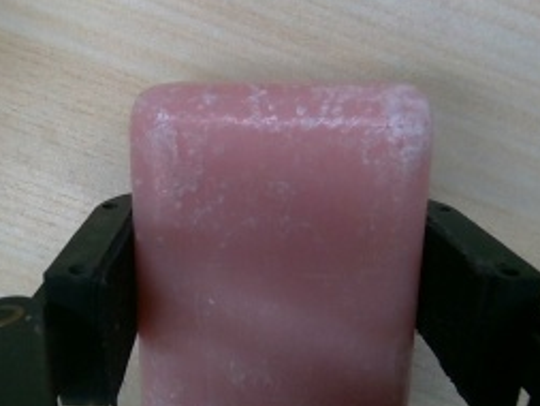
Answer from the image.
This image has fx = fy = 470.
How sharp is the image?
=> The image is somewhat soft and grainy, with little fine detail.
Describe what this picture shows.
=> A pink bar that looks like soap sits between two black gripper fingers above a pale wood-grain surface.
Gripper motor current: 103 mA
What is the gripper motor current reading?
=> The gripper motor current is 103 mA.
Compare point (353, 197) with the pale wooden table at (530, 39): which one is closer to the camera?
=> point (353, 197)
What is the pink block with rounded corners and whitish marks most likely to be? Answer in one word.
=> Soap
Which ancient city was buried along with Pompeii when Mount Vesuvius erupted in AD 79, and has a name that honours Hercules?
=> The city was Herculaneum.
